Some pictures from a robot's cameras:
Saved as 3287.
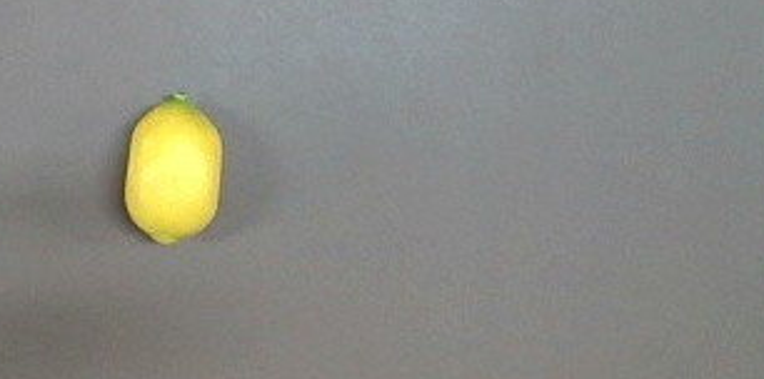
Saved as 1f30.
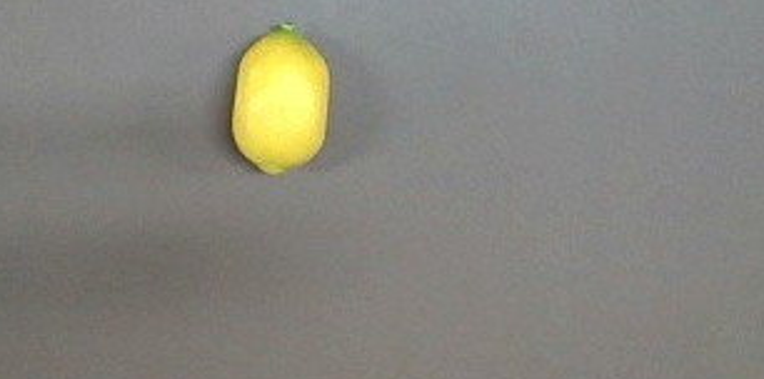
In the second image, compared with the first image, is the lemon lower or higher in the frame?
higher
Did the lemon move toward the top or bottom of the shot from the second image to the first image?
bottom
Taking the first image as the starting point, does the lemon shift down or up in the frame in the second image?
up
